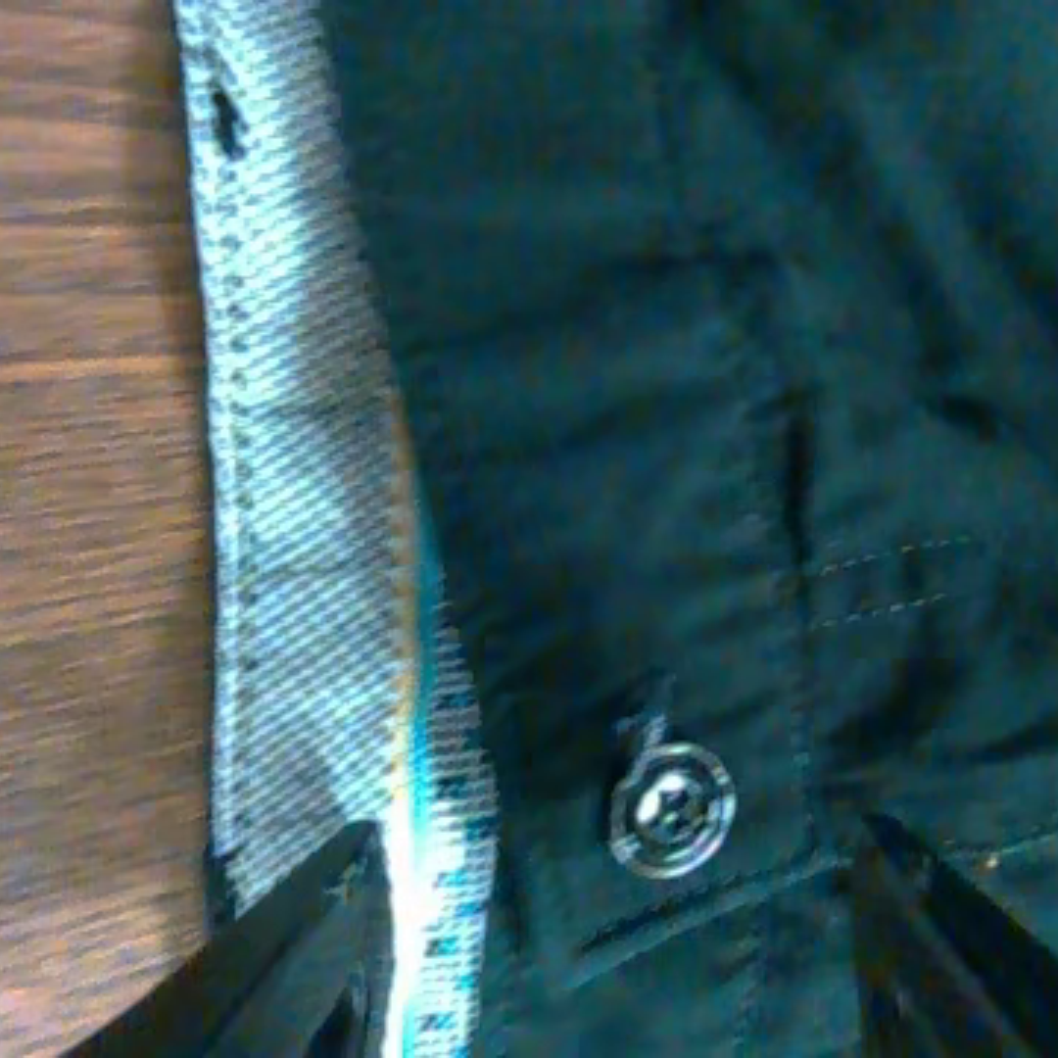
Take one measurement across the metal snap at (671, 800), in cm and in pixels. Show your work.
Actual size ≈ 1.6 cm
Endpoints: (671, 745), (671, 877)
Apparent size = 877 − 745 = 132 px
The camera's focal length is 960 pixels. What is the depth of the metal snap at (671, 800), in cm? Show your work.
Distance from the camera = focal length × actual size ÷ apparent size = 960 × 1.6 ÷ 132 = 11.6 cm
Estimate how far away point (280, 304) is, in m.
0.091
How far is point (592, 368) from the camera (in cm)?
10.6
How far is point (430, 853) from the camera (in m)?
0.100
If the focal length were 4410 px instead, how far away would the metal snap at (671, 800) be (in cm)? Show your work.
Distance from the camera = focal length × actual size ÷ apparent size = 4410 × 1.6 ÷ 132 = 53.5 cm
